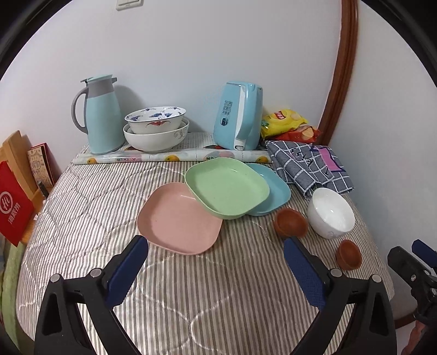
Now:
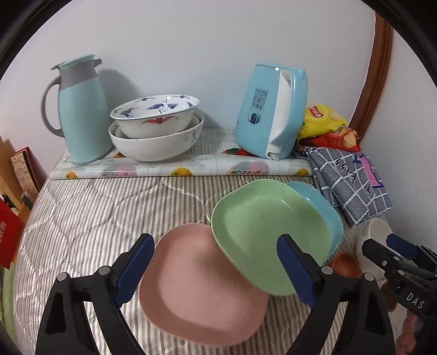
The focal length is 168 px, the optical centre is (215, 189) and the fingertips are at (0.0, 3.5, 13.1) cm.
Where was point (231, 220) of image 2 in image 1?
[200, 179]
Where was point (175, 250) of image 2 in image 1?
[163, 199]
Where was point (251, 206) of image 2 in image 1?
[214, 172]
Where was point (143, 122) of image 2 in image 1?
[147, 124]
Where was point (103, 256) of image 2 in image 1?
[114, 207]
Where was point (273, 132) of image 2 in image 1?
[237, 130]
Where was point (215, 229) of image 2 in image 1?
[189, 185]
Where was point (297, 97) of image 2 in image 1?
[249, 103]
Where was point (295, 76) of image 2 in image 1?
[248, 89]
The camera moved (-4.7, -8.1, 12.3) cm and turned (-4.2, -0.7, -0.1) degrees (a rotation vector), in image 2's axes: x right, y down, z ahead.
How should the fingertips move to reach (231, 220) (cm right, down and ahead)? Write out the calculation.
In image 1: (200, 179)
Lens distortion: small
Corrected for the turn = (200, 179) rotated by (4.2, 0.7, 0.1) degrees = (202, 167)
Disparity in y = 167 − 220 = -53 px
Pixels from centre = 167 − 189 = -22 px
Depth = (focal length × move down − pixels from centre × move ahead) ÷ disparity = (168 × (-8.1) − (-22) × 12.3) ÷ (-53) = (-1360.8 − (-270.6)) ÷ (-53) = -1090.2 ÷ (-53) = 20.6 cm
Right of the camera = (x − centre x) × depth ÷ focal length = (231 − 215) × 20.6 ÷ 168 = 2.0 cm
Down from the camera = (y − centre y) × depth ÷ focal length = (220 − 189) × 20.6 ÷ 168 = 3.8 cm
Offset = (right, down, depth) − fingertips = (2.0, 3.8, 20.6) − (0.0, 3.5, 13.1) = (2.0, 0.3, 7.5) cm
Between the fingers? no
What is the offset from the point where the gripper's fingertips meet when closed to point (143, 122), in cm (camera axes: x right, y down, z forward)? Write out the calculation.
In image 1: (147, 124)
Lens distortion: too large to triangulate
Depth by eye ≈ 23.0 cm
Right of the camera ≈ -11.3 cm
Down from the camera ≈ -10.6 cm
Offset = (right, down, depth) − fingertips = (-11.3, -10.6, 23.0) − (0.0, 3.5, 13.1) = (-11.3, -14.1, 9.9) cm
Between the fingers? no
